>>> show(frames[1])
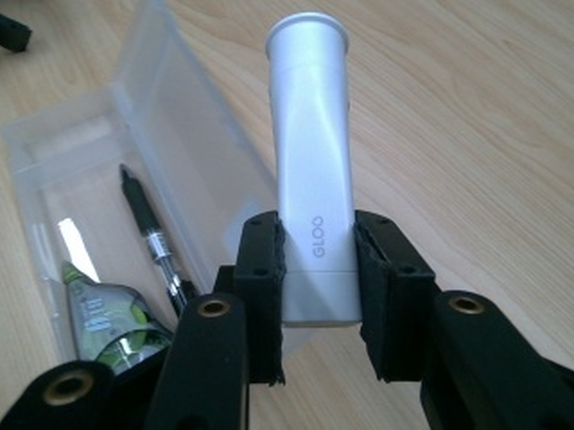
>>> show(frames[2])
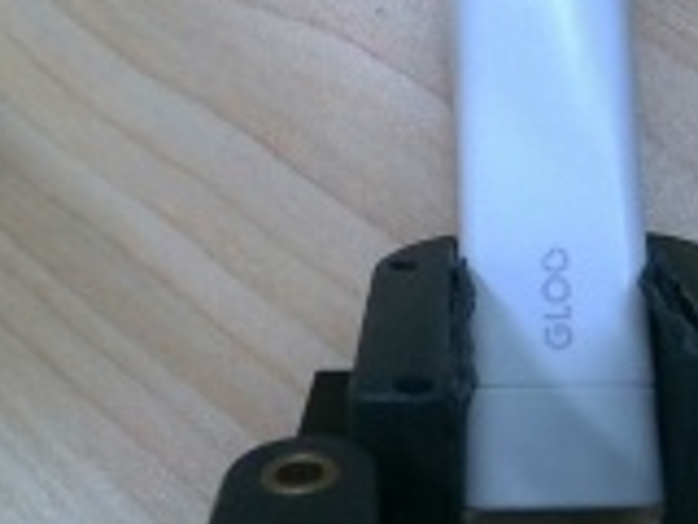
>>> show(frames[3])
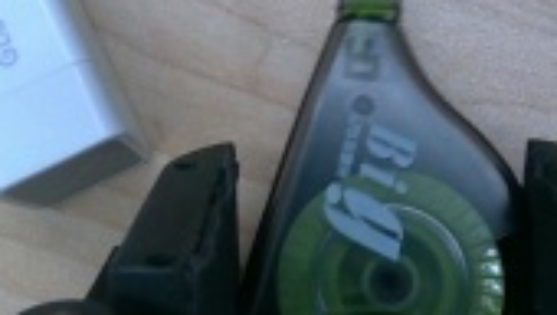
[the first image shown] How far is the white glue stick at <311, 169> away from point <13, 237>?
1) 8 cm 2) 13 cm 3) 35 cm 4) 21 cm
4
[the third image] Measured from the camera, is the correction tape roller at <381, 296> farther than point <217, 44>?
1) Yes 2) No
2
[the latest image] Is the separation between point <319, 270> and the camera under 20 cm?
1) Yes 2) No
1
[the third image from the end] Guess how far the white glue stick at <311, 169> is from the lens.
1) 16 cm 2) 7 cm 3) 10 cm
3
